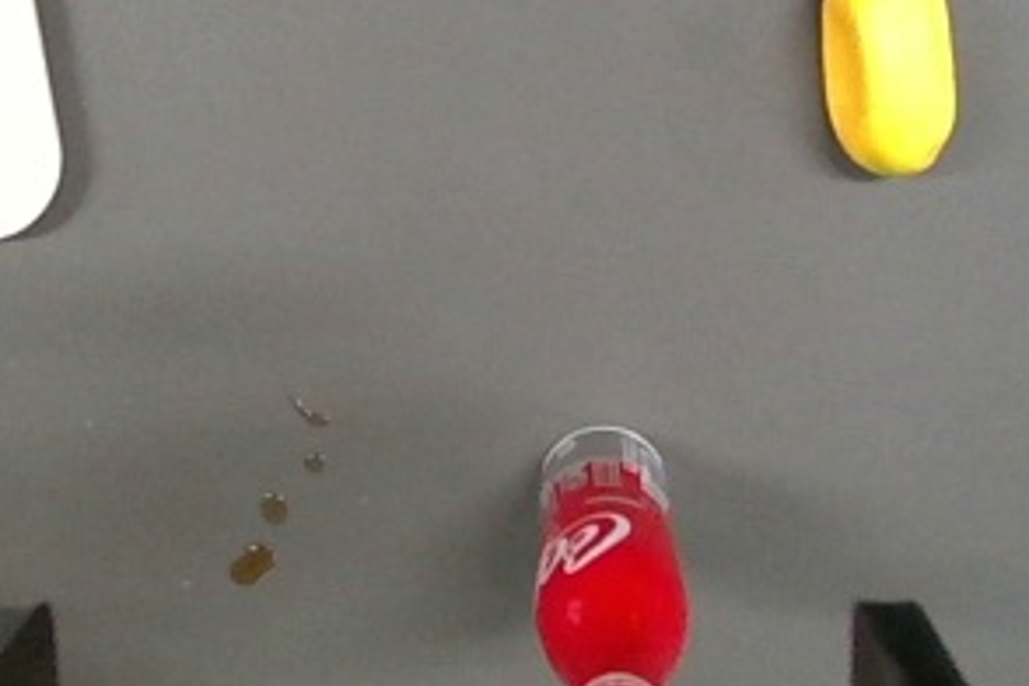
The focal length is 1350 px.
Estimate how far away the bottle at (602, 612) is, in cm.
44.1
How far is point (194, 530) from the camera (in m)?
0.569
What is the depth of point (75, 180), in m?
0.540
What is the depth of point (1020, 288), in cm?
54.2
